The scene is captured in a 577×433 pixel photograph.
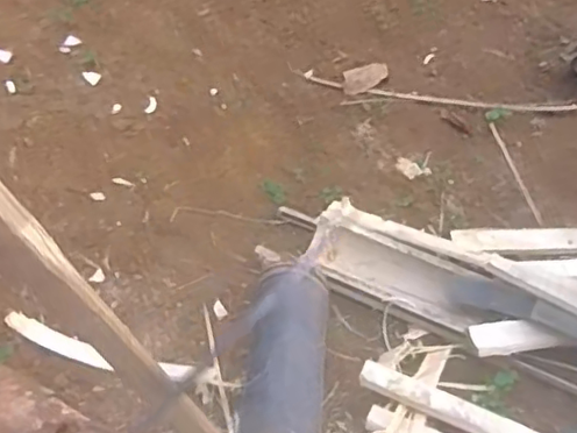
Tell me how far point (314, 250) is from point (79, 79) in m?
0.503

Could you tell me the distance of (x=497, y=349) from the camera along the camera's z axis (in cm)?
79.7

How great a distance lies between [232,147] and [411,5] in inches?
19.76

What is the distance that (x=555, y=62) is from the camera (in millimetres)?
1200

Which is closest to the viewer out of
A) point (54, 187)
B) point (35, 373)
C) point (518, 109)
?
point (35, 373)

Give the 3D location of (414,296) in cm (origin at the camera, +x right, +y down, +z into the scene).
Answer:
(16.2, 10.2, 86.9)

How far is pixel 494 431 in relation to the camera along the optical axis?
2.396ft

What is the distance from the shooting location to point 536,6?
4.273ft

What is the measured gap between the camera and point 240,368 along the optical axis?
0.820 meters

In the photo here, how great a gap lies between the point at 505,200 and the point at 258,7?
595 mm

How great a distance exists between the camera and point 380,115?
1.110 m

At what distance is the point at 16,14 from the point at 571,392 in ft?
3.543

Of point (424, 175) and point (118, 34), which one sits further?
point (118, 34)

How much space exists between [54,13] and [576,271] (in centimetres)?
96.6

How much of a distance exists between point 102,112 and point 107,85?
0.060 m

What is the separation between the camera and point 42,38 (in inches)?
47.17

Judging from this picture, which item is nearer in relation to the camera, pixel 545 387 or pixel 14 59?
pixel 545 387

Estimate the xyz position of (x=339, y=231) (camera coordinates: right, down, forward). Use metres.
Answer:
(0.068, 0.020, 0.916)

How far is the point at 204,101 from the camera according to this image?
3.680 feet

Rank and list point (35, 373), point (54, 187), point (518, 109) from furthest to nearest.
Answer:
point (518, 109) > point (54, 187) > point (35, 373)

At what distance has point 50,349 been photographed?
833 mm

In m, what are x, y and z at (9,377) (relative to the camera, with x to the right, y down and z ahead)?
(-0.298, 0.173, 0.743)

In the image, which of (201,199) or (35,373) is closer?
(35,373)
